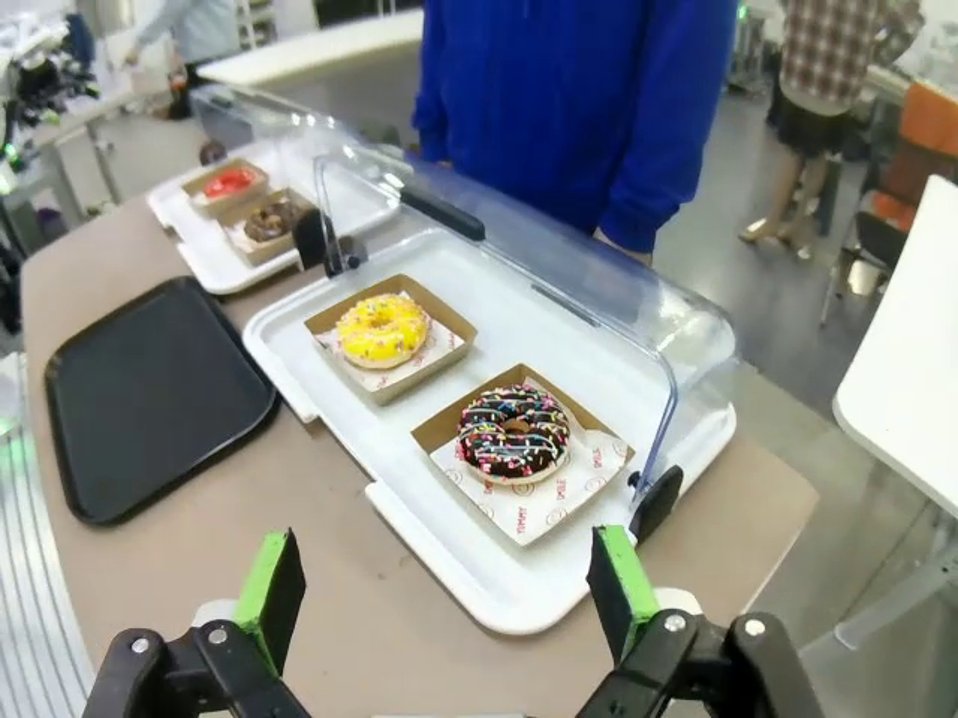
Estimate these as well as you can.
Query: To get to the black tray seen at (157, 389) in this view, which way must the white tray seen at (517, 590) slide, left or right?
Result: left
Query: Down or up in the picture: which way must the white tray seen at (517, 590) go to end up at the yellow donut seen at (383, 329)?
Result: up
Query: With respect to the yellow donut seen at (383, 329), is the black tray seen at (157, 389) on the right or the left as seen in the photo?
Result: left
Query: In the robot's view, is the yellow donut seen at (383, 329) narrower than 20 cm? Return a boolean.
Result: true
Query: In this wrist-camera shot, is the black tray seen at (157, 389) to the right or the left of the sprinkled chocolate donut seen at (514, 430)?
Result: left
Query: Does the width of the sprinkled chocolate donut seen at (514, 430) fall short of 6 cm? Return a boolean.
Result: false
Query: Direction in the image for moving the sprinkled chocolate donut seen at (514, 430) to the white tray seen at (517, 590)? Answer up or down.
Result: down
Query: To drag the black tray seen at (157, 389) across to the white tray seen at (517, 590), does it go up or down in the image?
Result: down
